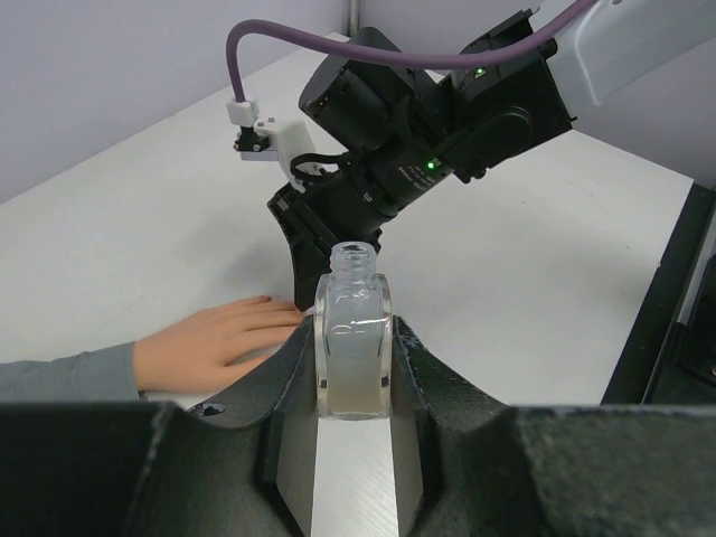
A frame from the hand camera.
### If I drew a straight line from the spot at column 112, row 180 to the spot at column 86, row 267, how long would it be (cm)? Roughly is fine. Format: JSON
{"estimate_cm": 15}

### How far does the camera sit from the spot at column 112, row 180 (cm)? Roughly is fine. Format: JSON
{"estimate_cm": 59}

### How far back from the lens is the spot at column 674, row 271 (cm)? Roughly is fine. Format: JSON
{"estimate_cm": 54}

